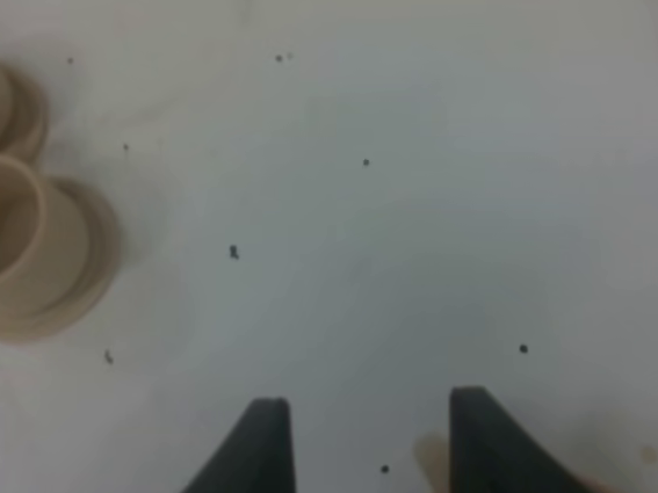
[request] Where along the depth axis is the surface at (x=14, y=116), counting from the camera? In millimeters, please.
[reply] 326 millimeters
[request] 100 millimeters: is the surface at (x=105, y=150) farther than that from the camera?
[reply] yes
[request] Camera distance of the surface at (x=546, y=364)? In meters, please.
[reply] 0.265 meters
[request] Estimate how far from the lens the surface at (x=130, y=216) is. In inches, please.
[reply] 12.1 inches
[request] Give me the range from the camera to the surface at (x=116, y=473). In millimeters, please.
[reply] 266 millimeters
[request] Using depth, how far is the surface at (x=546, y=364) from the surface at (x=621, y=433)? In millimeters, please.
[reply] 34 millimeters
